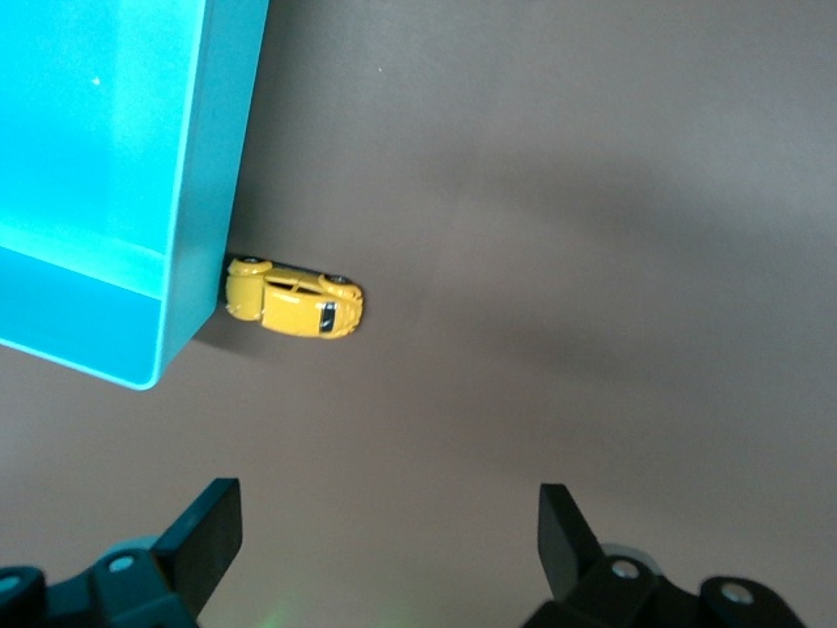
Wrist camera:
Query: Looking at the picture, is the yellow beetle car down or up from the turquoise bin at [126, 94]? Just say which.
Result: down
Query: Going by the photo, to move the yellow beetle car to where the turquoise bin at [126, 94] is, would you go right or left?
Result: left
